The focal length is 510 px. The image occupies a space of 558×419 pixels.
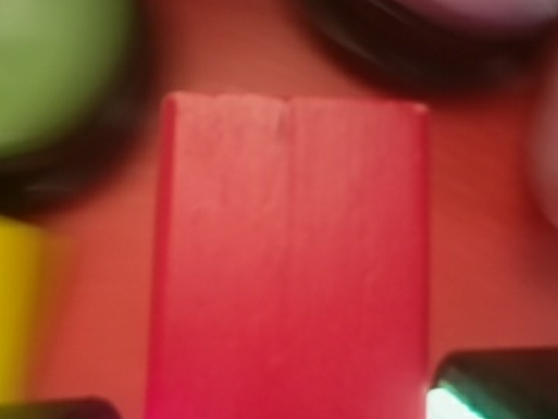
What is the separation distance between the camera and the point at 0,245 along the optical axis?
0.116 metres

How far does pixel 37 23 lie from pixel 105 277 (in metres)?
0.062

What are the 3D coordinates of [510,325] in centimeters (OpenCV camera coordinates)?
(6.2, 3.1, 13.2)

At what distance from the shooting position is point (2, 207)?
129 mm

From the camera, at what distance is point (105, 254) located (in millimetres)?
132

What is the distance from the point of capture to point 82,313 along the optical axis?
130 mm

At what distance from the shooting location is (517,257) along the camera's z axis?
0.442 ft

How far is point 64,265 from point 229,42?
0.242 feet

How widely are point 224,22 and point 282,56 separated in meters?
0.018

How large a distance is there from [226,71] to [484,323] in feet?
0.315

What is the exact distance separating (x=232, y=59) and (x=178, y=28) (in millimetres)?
17

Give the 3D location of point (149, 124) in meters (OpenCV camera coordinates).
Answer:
(-0.035, -0.023, 0.138)

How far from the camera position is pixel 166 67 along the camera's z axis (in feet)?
0.458

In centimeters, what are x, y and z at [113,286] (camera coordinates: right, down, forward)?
(-4.3, 2.0, 13.1)

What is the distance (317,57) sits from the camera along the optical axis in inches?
5.53

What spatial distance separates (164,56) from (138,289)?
63mm

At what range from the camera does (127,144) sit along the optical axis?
136 millimetres

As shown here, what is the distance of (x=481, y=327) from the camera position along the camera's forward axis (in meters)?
0.132
